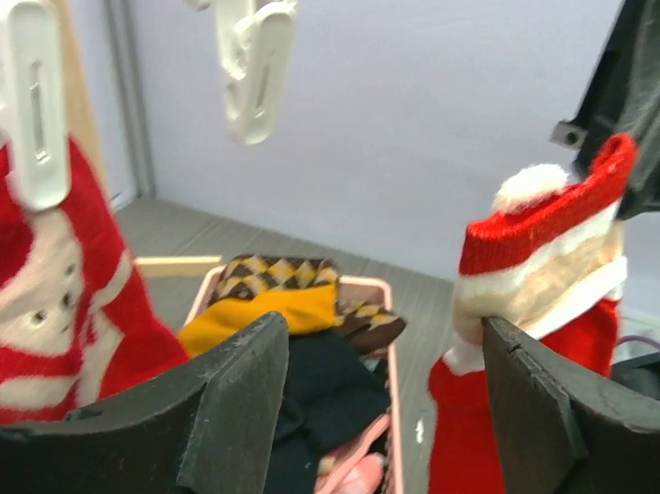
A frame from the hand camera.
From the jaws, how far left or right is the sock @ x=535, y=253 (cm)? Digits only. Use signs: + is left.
-4.1
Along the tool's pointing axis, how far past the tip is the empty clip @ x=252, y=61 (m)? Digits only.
0.071
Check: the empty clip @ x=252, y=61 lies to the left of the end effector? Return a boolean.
True
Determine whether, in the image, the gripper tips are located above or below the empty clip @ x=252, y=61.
Below
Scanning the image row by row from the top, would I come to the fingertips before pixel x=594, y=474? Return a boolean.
True
